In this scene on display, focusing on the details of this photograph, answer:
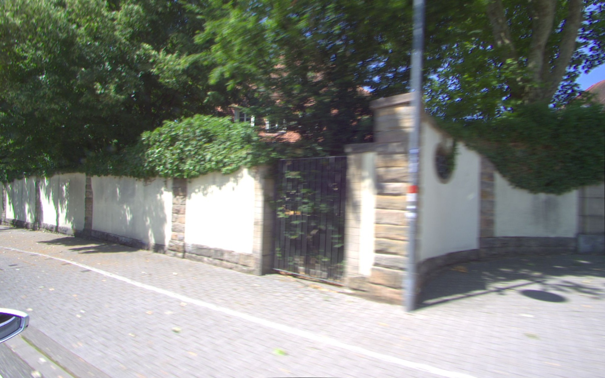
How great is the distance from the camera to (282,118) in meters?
5.85

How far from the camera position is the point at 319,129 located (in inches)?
261

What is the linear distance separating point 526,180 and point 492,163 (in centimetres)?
117

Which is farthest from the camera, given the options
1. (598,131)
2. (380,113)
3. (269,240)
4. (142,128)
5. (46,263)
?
(142,128)

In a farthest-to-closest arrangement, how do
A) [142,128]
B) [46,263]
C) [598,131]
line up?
[142,128], [598,131], [46,263]

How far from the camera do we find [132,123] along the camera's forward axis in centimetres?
934

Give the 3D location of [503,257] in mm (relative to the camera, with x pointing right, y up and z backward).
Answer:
(4785, -1447, -7379)

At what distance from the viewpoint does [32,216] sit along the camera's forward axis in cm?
1434

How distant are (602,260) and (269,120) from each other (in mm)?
8272

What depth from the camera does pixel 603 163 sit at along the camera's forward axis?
301 inches

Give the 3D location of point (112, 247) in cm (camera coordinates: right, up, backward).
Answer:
(-545, -144, -882)

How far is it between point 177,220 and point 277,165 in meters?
3.14

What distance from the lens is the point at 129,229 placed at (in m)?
8.98

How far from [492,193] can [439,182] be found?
2.31m

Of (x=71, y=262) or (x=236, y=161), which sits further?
(x=71, y=262)

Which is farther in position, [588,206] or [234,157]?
[588,206]

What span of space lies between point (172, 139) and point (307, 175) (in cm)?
375

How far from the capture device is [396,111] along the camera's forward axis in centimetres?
439

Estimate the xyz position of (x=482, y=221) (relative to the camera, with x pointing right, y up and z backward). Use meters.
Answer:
(4.10, -0.60, -7.08)

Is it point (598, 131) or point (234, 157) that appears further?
point (598, 131)

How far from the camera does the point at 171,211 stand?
7690 millimetres

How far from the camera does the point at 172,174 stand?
7.36 m

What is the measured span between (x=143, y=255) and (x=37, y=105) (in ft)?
15.4
